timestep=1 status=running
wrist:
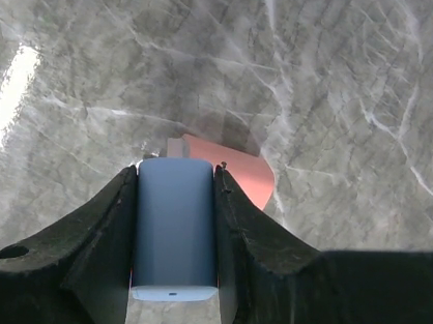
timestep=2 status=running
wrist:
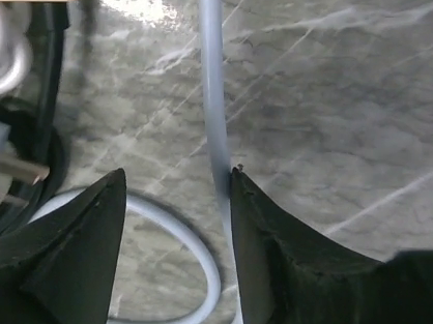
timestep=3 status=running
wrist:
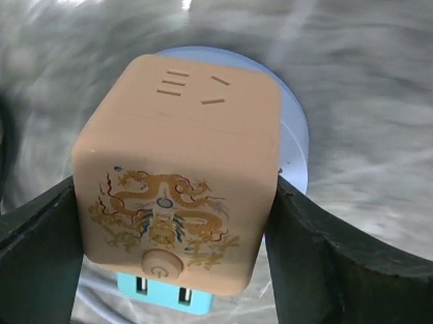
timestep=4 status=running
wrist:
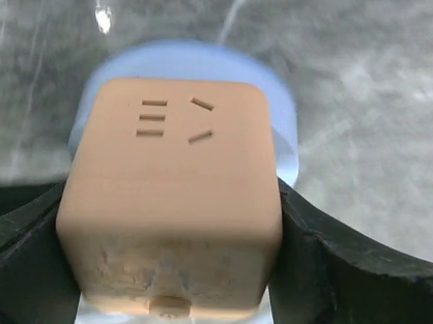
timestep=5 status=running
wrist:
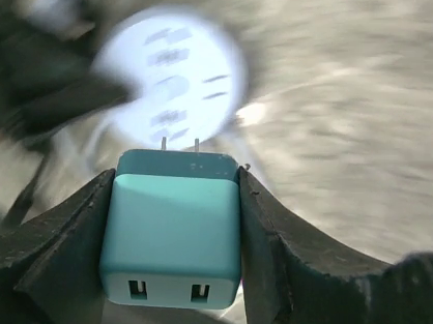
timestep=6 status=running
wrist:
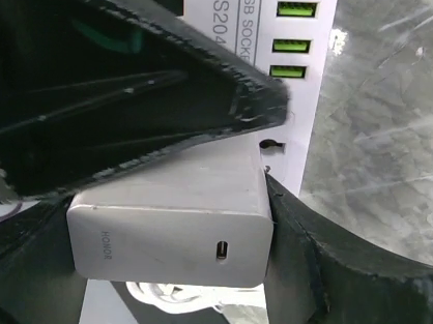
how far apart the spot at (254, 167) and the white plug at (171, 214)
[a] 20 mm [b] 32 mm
b
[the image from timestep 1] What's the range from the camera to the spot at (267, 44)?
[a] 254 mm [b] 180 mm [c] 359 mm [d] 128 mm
b
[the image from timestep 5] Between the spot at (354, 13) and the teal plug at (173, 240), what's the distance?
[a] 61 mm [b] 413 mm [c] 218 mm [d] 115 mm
c
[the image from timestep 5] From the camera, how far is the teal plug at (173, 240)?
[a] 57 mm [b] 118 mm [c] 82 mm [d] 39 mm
b
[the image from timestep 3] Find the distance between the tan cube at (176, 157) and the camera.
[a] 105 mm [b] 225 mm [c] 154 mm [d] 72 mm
a
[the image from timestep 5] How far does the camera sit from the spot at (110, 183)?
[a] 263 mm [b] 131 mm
b
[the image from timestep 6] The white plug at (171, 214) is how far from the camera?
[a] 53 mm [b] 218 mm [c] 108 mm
c
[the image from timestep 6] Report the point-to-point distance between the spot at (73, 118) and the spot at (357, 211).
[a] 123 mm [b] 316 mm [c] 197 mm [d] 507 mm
c
